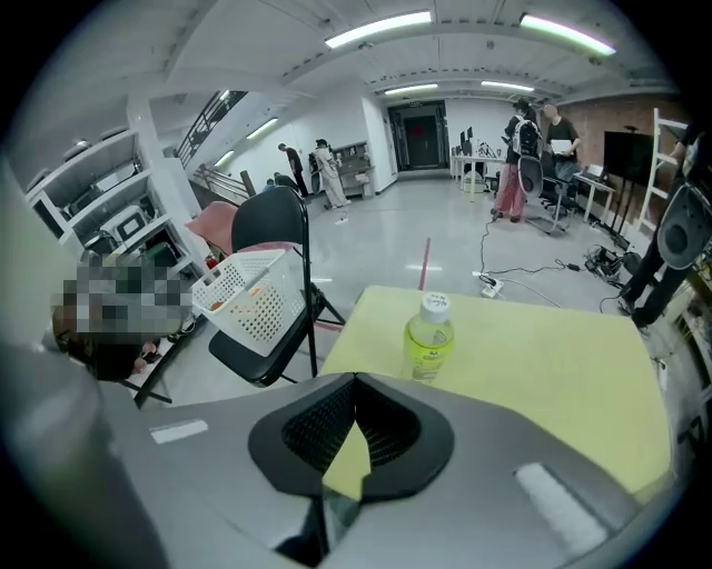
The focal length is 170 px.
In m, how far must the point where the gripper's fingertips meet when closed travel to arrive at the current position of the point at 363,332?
0.310

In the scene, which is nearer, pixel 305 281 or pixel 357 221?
pixel 305 281

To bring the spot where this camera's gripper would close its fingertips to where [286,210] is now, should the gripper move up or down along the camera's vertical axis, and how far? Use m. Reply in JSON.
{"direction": "up", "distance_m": 0.295}

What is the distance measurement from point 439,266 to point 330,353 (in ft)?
3.822

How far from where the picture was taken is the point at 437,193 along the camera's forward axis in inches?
117.18

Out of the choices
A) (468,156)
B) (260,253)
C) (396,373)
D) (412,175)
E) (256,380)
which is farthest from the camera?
(412,175)

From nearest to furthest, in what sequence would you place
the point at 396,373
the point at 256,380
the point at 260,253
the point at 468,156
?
the point at 396,373
the point at 256,380
the point at 260,253
the point at 468,156

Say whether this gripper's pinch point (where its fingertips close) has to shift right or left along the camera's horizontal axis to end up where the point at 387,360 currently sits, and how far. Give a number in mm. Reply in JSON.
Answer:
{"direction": "right", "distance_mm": 73}

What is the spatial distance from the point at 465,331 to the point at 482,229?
1.836 m

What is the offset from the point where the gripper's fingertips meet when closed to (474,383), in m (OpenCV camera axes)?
(0.231, 0.130, 0.150)

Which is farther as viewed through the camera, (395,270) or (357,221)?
(357,221)

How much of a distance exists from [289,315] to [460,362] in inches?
18.36

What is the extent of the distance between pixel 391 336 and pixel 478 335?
0.677 ft

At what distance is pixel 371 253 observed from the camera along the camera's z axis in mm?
1594

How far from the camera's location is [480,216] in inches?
72.75

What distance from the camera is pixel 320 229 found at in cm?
252.6

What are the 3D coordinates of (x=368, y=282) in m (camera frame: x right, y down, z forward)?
(0.089, -0.042, 1.265)

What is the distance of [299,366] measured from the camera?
83.6cm

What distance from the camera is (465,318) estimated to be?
1.211 ft

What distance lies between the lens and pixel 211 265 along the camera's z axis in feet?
4.789

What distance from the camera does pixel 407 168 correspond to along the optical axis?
4.920m

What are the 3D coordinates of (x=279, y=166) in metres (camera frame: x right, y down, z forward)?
(-2.133, -3.388, 3.807)

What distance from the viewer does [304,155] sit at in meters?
3.554

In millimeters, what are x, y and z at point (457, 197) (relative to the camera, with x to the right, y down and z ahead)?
(1873, -1698, 2628)

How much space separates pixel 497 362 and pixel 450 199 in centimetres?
321.9

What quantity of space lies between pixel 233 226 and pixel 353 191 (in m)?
3.804

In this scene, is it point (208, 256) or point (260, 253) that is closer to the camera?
point (260, 253)
